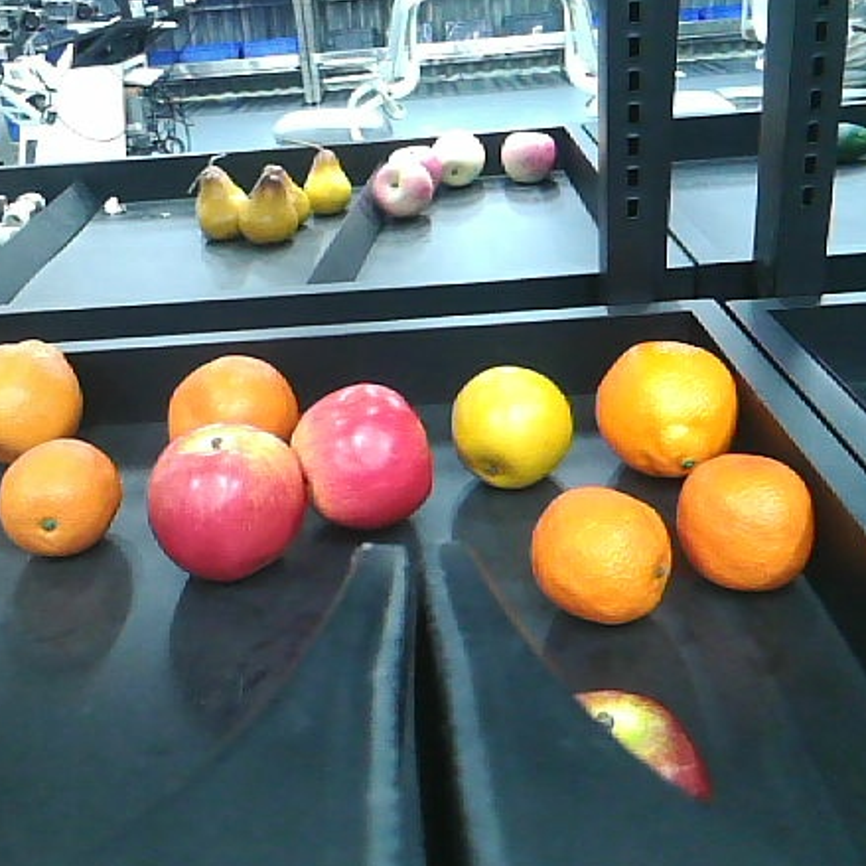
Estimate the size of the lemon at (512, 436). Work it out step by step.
Real size ≈ 8.4 cm
Edge pixels: (512, 365), (512, 488)
Apparent size = 488 − 365 = 123 px
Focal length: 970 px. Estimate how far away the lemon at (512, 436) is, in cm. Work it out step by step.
Distance = focal length × real size / apparent size = 970 × 8.4 / 123 = 66.2 cm
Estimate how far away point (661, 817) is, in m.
0.065
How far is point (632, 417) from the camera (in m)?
0.653
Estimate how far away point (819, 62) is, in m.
0.729
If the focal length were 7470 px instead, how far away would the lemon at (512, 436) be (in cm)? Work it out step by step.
Distance = focal length × real size / apparent size = 7470 × 8.4 / 123 = 510.1 cm
